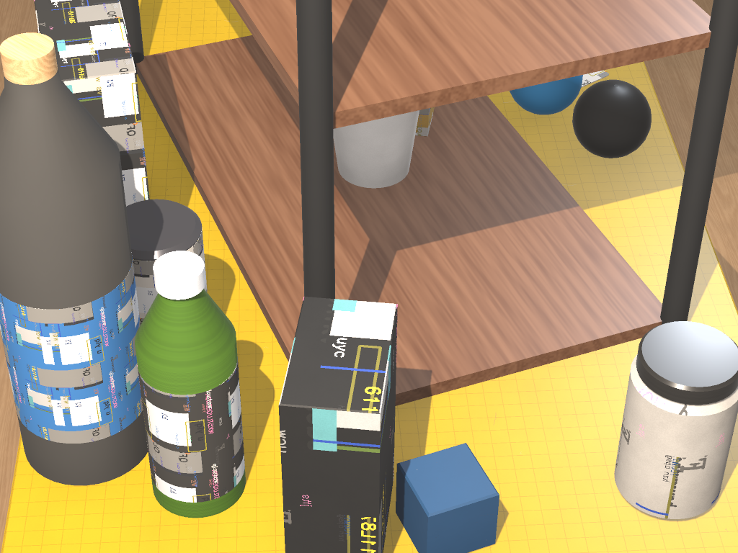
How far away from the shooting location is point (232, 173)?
1.271 metres

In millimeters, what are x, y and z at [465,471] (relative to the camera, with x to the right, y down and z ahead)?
(61, 123, 960)

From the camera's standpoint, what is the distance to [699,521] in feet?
3.258

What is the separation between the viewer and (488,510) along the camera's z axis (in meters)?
0.952

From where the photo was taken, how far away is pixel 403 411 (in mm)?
1070

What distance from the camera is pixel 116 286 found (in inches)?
36.68

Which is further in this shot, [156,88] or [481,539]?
[156,88]

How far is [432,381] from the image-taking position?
107.7 centimetres

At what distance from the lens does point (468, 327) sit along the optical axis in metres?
1.122

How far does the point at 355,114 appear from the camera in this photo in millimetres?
905

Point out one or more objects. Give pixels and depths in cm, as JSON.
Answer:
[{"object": "box", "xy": [339, 427], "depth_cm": 86.0}, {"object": "ball", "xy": [612, 119], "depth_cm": 126.4}]

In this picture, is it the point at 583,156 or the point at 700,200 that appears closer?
the point at 700,200

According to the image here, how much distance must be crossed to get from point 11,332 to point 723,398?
43.9cm

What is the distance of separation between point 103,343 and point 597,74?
0.642 meters

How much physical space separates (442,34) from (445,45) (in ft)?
0.044

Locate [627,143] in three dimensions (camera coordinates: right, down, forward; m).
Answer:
(0.216, -0.111, 1.275)

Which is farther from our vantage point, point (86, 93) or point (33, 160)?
point (86, 93)

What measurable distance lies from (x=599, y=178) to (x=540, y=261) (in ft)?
0.462
